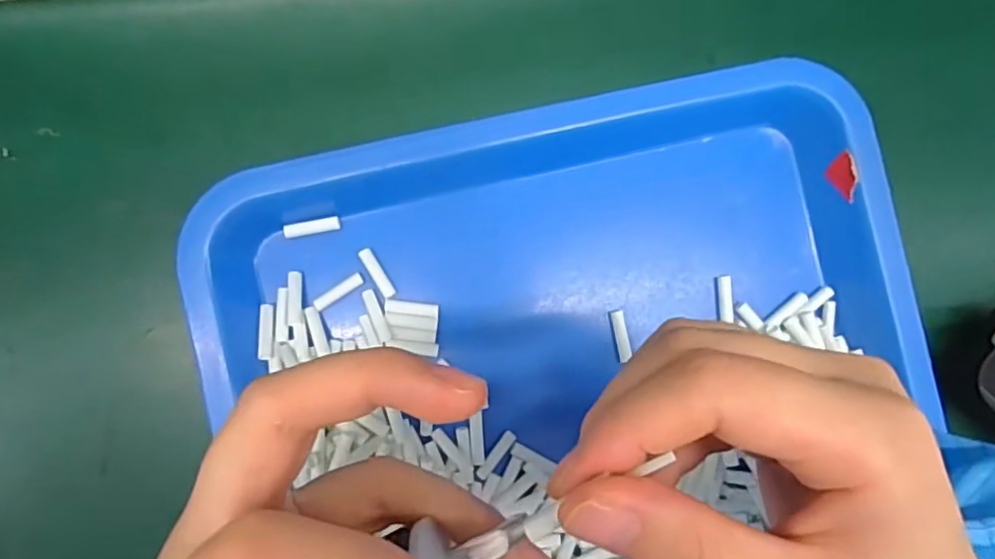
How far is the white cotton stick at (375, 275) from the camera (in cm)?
25.8
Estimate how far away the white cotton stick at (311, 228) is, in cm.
26.0
